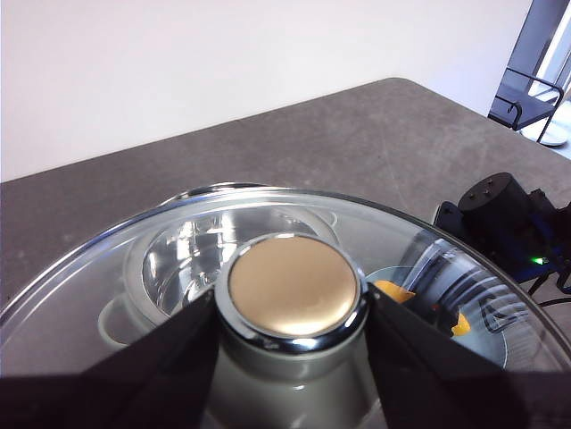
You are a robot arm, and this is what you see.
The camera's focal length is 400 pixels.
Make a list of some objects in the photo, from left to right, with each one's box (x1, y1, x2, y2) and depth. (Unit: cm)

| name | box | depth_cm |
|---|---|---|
| orange food piece | [451, 313, 471, 336] | 16.5 |
| black chair | [488, 67, 564, 143] | 182.8 |

